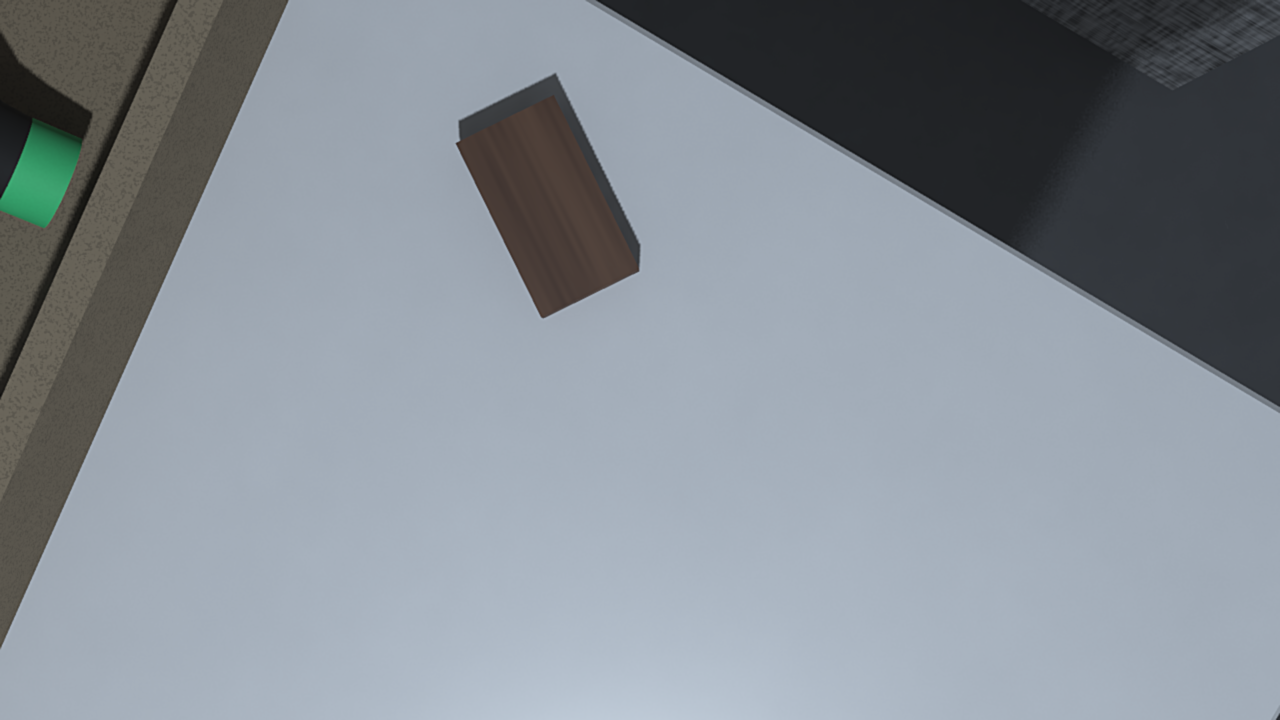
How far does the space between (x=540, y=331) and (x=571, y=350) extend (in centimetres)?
1.2

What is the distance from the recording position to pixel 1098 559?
2.171 ft

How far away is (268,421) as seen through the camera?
66.2 cm

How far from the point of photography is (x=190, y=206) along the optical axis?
653mm

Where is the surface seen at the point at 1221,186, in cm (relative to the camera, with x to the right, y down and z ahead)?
(44.4, -13.3, 158.8)

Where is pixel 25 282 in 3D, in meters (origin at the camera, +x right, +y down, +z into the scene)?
(-0.195, -0.025, 0.659)

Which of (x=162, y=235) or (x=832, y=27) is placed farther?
(x=832, y=27)

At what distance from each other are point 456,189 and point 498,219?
0.082ft

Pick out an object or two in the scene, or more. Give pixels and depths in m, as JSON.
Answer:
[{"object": "block", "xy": [547, 207], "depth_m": 0.645}]

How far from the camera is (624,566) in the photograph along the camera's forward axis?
662mm

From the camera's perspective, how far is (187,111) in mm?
601

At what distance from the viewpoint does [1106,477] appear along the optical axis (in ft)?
2.171

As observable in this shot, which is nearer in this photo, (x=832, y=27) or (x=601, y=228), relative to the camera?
(x=601, y=228)

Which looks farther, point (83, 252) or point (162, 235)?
point (162, 235)

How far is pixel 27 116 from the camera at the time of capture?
0.631 meters

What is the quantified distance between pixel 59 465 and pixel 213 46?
139 mm

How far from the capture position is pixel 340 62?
662 millimetres

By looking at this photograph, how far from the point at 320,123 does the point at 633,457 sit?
14.6cm
